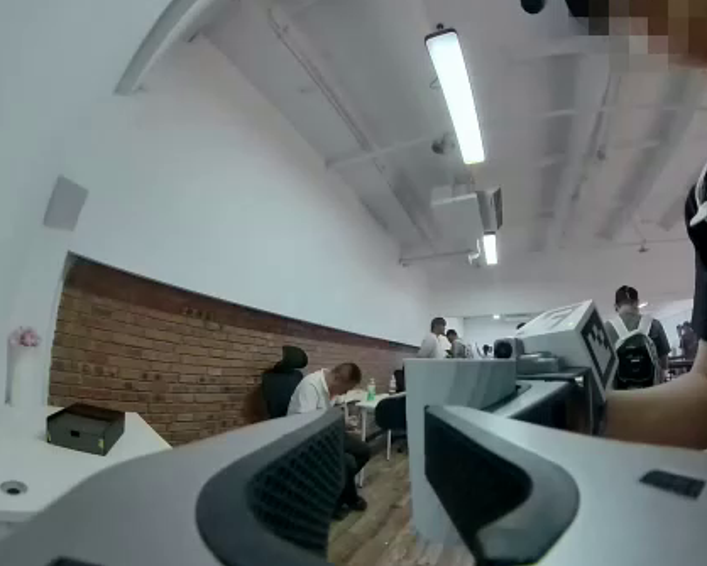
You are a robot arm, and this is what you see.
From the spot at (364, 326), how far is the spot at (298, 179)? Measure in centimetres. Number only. 173.3
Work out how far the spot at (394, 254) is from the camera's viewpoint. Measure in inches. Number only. 154.8
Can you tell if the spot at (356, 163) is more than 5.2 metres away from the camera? No.
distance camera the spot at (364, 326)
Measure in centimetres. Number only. 295.0
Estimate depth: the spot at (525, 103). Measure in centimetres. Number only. 174.7
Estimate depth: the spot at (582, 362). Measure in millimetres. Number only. 135
